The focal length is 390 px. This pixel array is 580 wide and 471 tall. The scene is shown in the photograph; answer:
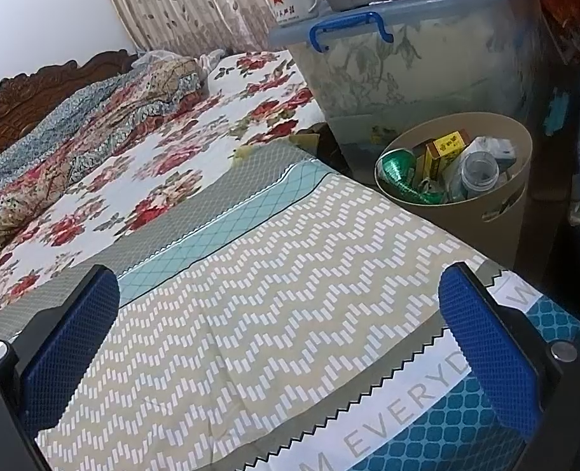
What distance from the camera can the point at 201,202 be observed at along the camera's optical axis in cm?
66.1

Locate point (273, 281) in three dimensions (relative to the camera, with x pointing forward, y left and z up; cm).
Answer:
(41.3, 1.7, -4.9)

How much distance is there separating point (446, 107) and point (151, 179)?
0.841 metres

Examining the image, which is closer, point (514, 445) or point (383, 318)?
point (514, 445)

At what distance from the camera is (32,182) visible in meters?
1.484

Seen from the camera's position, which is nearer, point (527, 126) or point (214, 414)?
point (214, 414)

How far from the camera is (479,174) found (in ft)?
1.243

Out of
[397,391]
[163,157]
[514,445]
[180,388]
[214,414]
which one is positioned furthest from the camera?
[163,157]

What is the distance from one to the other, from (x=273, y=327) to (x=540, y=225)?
1.611ft

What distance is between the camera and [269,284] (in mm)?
411

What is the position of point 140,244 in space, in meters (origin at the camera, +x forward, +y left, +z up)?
(0.626, 0.247, -0.021)

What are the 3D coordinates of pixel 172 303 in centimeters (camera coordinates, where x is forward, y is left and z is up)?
(44.9, 13.8, -8.4)

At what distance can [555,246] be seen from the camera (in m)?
0.536

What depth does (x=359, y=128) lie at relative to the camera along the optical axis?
742mm

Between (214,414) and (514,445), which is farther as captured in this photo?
(214,414)

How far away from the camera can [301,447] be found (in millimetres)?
254

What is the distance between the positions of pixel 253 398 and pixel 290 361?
44mm

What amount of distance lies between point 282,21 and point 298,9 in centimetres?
4.1

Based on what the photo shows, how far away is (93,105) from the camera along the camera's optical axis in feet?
6.263

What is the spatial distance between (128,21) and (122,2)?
138 millimetres

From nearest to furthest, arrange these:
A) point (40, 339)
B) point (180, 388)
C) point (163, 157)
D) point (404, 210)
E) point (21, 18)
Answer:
point (40, 339) → point (180, 388) → point (404, 210) → point (163, 157) → point (21, 18)

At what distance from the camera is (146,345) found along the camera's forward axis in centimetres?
40.2

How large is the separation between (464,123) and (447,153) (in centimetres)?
10.3
